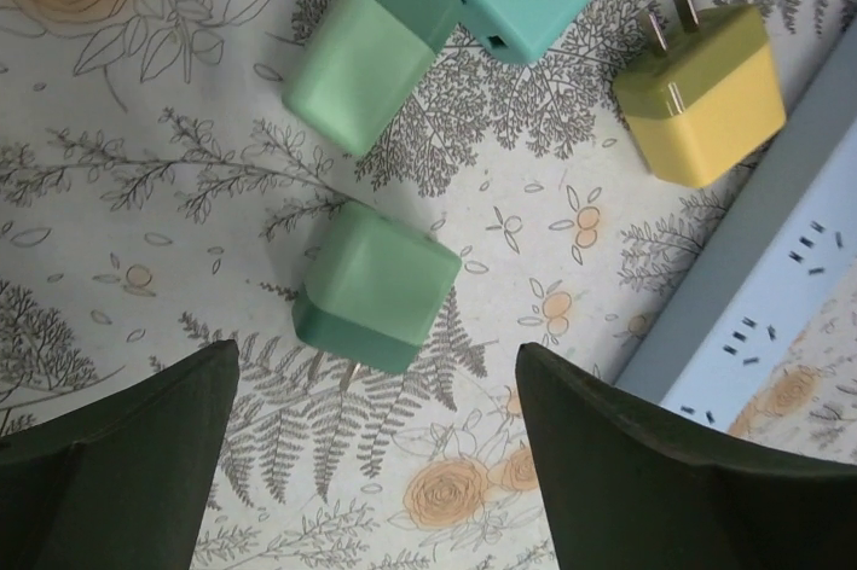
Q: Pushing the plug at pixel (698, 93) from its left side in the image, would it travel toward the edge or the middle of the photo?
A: The edge.
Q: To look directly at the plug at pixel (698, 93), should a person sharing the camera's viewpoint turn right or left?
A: Right.
